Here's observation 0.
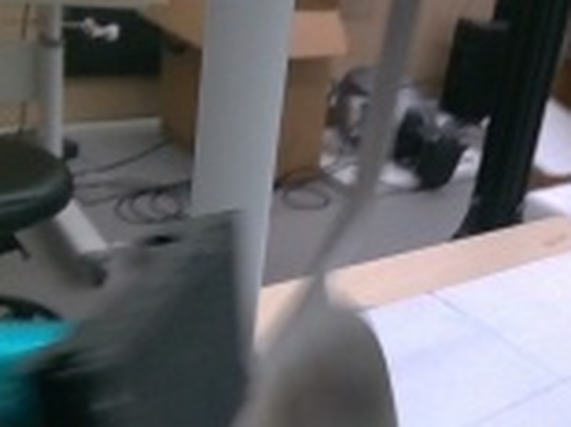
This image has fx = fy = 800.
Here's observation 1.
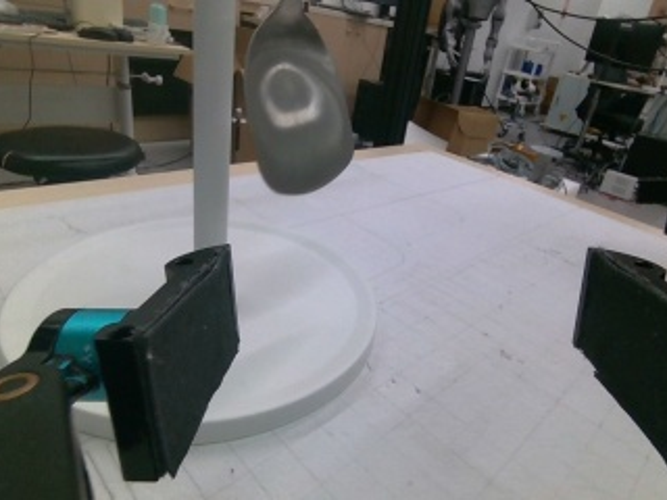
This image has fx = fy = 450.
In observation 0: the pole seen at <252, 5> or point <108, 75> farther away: point <108, 75>
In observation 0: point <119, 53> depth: 280 centimetres
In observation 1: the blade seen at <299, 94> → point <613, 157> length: 405 centimetres
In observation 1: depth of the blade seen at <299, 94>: 22 centimetres
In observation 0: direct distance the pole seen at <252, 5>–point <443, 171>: 254 centimetres
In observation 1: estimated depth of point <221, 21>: 21 centimetres
